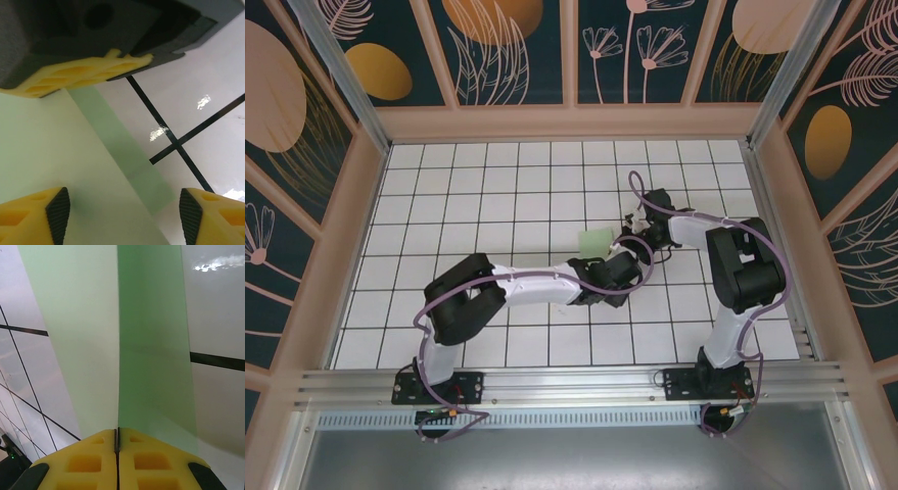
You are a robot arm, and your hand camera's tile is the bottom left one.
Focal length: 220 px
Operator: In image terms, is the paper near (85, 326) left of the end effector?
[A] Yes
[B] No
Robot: A
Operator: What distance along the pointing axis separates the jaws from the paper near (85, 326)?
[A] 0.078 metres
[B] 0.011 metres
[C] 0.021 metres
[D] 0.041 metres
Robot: D
